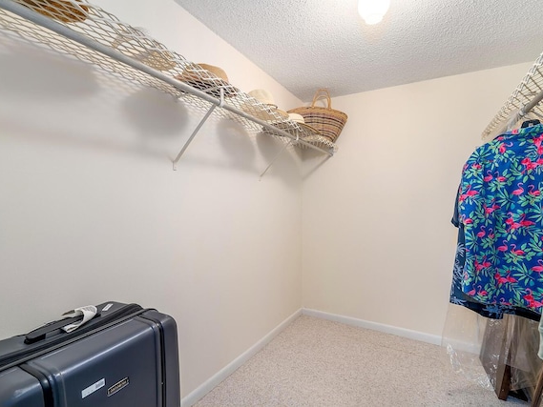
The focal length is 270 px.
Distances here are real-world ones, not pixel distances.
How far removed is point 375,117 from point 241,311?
1.88 m

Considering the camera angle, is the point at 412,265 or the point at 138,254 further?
the point at 412,265

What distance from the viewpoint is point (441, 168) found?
2049mm

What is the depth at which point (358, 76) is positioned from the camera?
2.06m

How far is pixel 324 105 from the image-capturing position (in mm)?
2480

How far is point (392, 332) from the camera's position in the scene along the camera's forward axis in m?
2.27

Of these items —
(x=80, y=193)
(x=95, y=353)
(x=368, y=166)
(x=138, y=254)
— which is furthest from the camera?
(x=368, y=166)

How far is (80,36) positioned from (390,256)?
2327mm

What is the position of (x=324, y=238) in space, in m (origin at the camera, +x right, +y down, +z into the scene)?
(0.51, 0.34, 2.57)

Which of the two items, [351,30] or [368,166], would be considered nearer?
[351,30]

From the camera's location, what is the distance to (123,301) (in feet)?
3.94

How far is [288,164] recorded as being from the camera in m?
2.42

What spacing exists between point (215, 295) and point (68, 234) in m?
0.88

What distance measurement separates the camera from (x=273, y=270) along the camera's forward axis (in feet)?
7.31

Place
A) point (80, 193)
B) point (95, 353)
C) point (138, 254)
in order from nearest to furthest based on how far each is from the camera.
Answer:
1. point (95, 353)
2. point (80, 193)
3. point (138, 254)

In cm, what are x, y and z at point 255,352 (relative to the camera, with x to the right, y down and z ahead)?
(-12, 110, 201)

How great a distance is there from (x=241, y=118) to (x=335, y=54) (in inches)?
29.6

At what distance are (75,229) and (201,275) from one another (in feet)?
2.31

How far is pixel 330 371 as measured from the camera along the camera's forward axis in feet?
5.88

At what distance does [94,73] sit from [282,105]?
1.49 metres

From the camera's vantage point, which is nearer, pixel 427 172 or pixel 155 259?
pixel 155 259

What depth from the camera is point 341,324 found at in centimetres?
246

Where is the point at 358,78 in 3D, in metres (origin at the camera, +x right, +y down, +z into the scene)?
(0.68, -0.97, 2.09)
